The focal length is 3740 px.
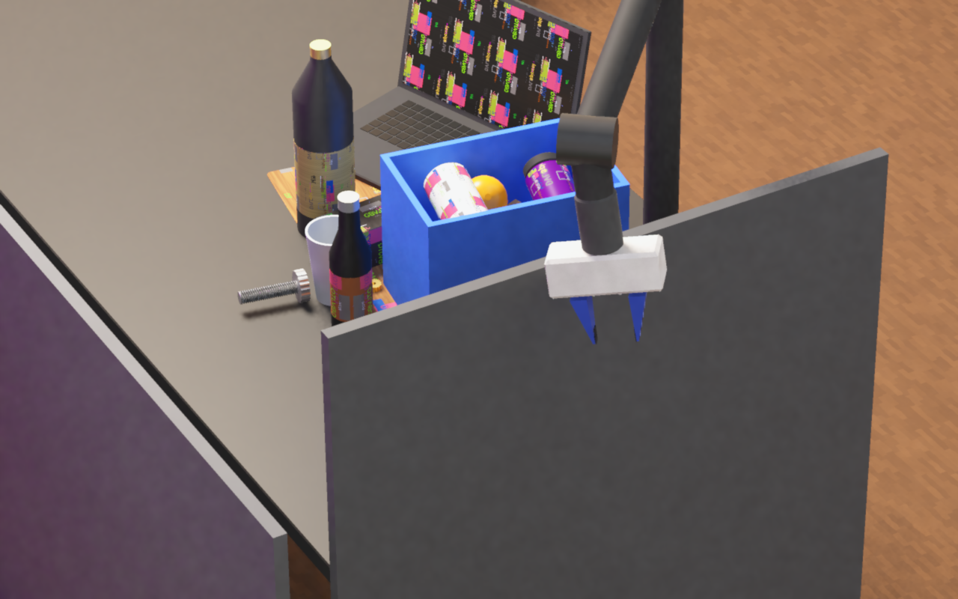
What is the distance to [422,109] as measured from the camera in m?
5.801

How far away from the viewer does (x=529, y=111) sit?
5.694 meters

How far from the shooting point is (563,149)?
4.593 meters

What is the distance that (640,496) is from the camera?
5.055 meters

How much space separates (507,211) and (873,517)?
46.36 inches

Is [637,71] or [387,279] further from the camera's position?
[637,71]

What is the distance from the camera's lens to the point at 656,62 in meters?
4.994

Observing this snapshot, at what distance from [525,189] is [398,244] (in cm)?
22.6

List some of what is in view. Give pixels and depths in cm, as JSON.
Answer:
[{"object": "bolt", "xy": [280, 290], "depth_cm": 536.2}]

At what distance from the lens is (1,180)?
18.579ft

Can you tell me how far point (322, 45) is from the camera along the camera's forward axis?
5.374m

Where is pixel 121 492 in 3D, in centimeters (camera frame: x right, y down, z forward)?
(-50.0, 26.9, 522.9)

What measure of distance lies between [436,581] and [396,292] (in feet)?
1.900

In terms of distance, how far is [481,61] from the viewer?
18.811 feet

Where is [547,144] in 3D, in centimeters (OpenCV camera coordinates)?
(9.9, -22.3, 538.2)

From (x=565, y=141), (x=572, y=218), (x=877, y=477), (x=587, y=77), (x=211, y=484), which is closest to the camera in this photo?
(x=565, y=141)

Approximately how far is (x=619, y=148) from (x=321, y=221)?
1729 millimetres
